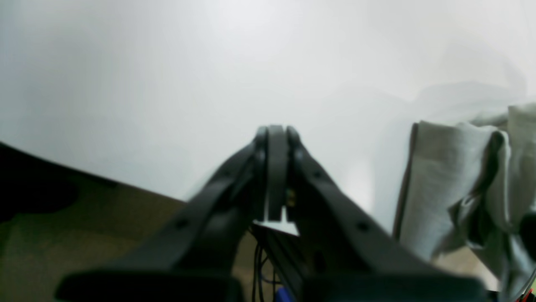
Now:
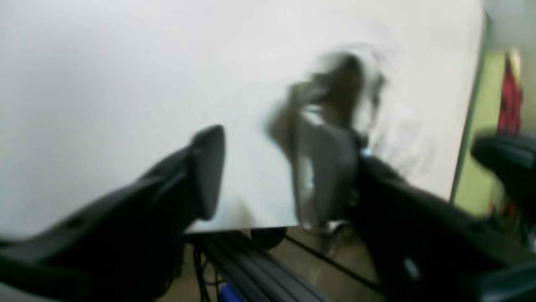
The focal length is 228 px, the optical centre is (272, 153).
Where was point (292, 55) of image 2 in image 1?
[428, 98]
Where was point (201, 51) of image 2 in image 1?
[350, 86]
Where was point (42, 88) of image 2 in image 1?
[237, 100]
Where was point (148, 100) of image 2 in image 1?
[299, 121]
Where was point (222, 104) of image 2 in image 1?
[353, 134]
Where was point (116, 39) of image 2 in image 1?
[292, 70]
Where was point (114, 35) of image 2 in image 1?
[291, 66]
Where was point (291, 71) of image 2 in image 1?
[421, 114]
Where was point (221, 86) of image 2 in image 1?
[357, 118]
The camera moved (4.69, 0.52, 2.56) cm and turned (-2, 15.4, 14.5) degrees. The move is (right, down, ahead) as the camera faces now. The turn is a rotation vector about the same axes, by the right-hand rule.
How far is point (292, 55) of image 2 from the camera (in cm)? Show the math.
In image 1: (428, 98)
Lens distortion: small
Corrected for the turn = (428, 98) rotated by (2, -15.4, -14.5) degrees = (335, 71)
Parallax in x = 335 - 292 = 43 px
Pixels from centre = 335 - 272 = 63 px
Depth = (focal length * move right - pixels from centre * move ahead) / parallax = (228 * 4.69 - 63 * 2.56) / 43 = (1069.32 - 161.28) / 43 = 908.04 / 43 = 21.1 cm
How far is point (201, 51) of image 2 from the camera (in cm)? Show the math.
In image 1: (350, 86)
Lens distortion: small
Corrected for the turn = (350, 86) rotated by (2, -15.4, -14.5) degrees = (268, 71)
Parallax in x = 268 - 201 = 67 px
Pixels from centre = 268 - 272 = -4 px
Depth = (focal length * move right - pixels from centre * move ahead) / parallax = (228 * 4.69 - (-4) * 2.56) / 67 = (1069.32 - (-10.24)) / 67 = 1079.56 / 67 = 16.1 cm
